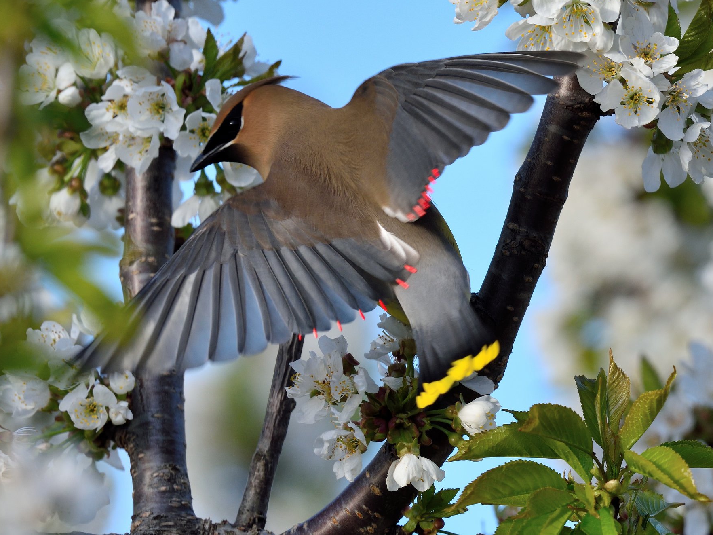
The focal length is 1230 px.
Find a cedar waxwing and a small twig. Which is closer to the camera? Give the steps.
Cedar waxwing: pixel (336, 218), depth ≈ 46.7 cm
Small twig: pixel (269, 440), depth ≈ 51.8 cm
Comparison: 46.7 < 51.8
Answer: cedar waxwing
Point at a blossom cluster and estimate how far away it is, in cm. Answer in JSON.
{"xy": [134, 111], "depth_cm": 53.3}
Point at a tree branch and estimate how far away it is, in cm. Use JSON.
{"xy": [492, 297], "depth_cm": 43.5}
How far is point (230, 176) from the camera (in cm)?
57.5
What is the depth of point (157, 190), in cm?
58.1
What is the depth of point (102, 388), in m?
0.51
